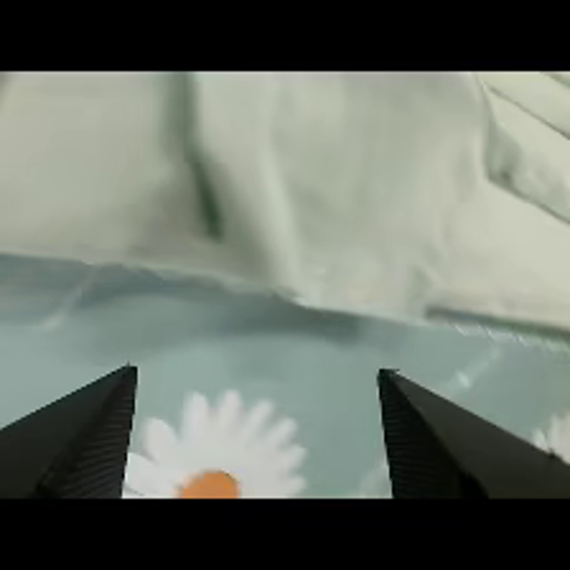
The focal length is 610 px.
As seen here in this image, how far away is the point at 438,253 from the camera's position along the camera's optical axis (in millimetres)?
347

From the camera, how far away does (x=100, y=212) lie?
0.783 feet

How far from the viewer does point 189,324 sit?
0.890 ft

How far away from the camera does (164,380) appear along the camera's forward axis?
269 mm

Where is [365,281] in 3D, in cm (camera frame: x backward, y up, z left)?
(-32.2, 0.7, -5.2)

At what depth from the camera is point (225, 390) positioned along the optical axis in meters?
0.288

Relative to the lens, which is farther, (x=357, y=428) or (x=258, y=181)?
(x=357, y=428)

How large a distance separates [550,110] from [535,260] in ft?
0.306

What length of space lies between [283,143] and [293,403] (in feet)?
0.425

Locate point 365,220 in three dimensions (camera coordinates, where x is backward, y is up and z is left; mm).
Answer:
(-311, 38, -51)

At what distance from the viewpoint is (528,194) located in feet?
1.222

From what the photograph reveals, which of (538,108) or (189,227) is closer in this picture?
(189,227)

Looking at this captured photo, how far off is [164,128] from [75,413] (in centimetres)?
17.1

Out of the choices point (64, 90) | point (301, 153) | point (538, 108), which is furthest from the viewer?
point (538, 108)

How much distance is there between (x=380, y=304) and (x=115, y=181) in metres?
0.160

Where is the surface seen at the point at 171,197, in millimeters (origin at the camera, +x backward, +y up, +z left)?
(-253, 40, 39)

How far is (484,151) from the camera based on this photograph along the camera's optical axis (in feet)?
1.129

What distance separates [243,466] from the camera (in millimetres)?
302

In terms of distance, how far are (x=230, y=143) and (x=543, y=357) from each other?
11.24 inches

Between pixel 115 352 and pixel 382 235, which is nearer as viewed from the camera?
pixel 115 352

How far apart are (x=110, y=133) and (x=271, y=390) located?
0.144m

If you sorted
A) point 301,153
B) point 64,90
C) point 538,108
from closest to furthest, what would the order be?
point 64,90 → point 301,153 → point 538,108

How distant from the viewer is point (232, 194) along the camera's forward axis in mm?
268
